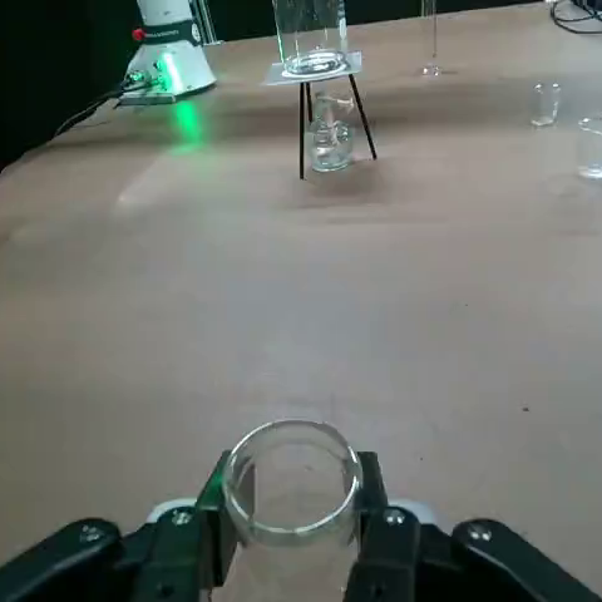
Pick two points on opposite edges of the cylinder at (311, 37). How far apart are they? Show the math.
Actual size ≈ 8.3 cm
Opposite edges: (278, 38), (345, 36)
Size in the image = √((345 - 278)² + (38 - 36)²) = 67 px
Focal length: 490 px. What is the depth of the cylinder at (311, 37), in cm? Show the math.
Distance from the camera = focal length · actual size / size in the image = 490 · 8.3 / 67 = 60.7 cm
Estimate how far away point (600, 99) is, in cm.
77.2
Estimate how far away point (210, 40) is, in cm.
171.7
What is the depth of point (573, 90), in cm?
82.1
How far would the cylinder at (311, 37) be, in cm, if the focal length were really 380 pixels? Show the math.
Distance from the camera = focal length · actual size / size in the image = 380 · 8.3 / 67 = 47.1 cm
